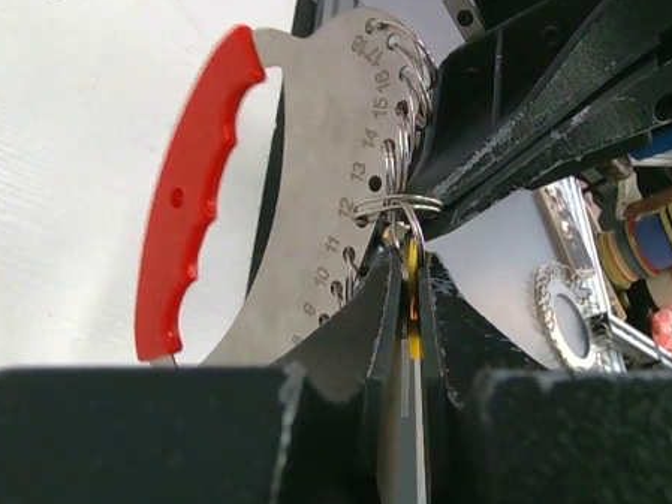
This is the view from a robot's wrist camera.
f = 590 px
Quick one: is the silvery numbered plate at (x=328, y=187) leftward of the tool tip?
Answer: Yes
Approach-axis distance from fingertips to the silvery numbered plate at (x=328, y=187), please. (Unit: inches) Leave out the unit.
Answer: 0.8
